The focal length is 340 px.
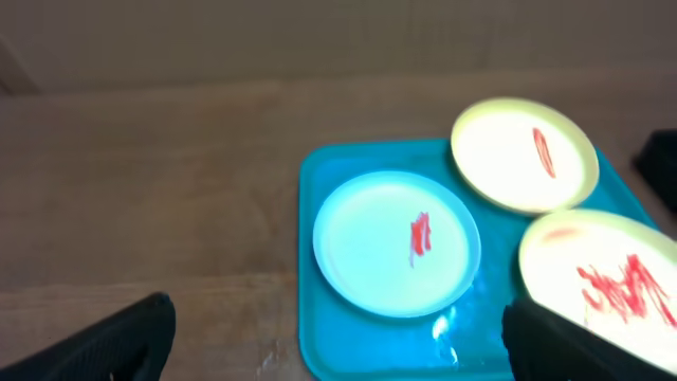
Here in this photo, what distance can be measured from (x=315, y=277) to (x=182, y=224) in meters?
0.18

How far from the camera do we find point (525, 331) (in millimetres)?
86

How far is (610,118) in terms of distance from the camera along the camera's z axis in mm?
530

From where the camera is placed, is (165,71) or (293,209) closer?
(293,209)

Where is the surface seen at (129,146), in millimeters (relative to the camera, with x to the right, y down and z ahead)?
(-317, -68, 514)

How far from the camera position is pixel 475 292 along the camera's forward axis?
366mm

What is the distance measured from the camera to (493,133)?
486 mm

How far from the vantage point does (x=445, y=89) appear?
0.58 m

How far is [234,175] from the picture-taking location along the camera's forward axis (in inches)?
18.73

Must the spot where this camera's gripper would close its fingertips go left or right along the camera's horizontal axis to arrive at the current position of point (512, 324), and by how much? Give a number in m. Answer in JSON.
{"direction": "right", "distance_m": 0.048}

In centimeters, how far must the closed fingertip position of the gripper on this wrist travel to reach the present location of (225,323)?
30.1

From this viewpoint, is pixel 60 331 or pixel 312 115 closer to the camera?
pixel 60 331

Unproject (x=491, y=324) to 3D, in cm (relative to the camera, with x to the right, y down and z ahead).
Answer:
(15.3, 13.4, 34.6)

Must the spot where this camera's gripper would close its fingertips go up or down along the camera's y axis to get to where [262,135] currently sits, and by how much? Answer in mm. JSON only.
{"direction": "up", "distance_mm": 118}

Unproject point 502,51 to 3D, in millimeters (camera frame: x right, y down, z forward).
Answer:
(291, -250, 609)

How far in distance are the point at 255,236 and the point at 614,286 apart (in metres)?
0.40

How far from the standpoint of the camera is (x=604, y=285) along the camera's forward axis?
356 mm

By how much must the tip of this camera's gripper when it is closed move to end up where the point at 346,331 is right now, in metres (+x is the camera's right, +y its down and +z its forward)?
(0.008, 0.107, 0.249)

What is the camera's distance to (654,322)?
33.1 cm

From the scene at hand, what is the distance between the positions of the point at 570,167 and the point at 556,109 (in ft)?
0.47

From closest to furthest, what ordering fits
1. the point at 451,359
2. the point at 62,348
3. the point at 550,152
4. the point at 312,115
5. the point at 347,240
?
the point at 62,348
the point at 451,359
the point at 347,240
the point at 550,152
the point at 312,115

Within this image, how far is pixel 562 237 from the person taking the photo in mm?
392

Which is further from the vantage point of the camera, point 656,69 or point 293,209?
point 656,69

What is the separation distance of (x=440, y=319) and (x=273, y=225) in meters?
0.22

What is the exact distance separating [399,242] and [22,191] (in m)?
0.51

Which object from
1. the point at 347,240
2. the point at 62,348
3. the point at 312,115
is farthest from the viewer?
the point at 312,115

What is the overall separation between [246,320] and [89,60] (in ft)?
1.73
